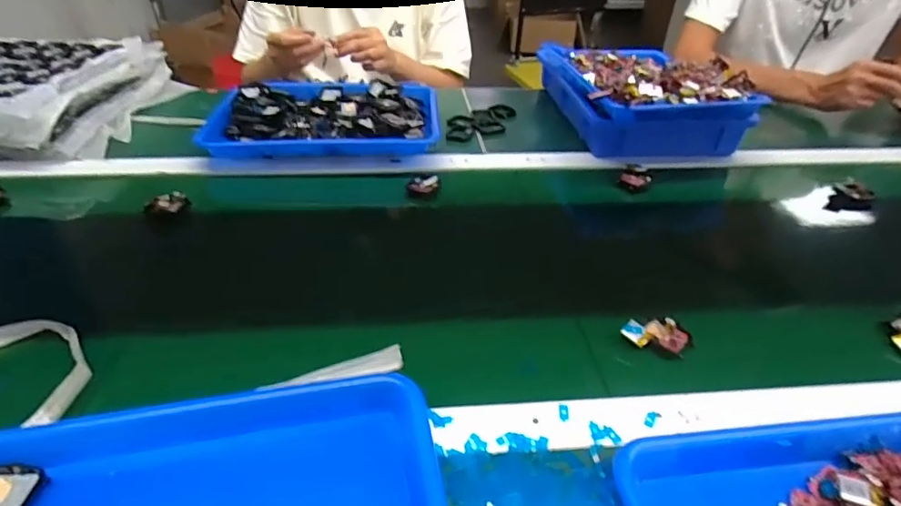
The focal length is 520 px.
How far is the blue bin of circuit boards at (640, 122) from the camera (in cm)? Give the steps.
Endpoints: (543, 86), (771, 100)
Actual size ≈ 36.8 cm
Size in the image = sqrt((771 - 543)^2 + (100 - 86)^2) = 228 px
Distance from the camera = focal length * actual size / size in the image = 520 * 36.8 / 228 = 83.9 cm
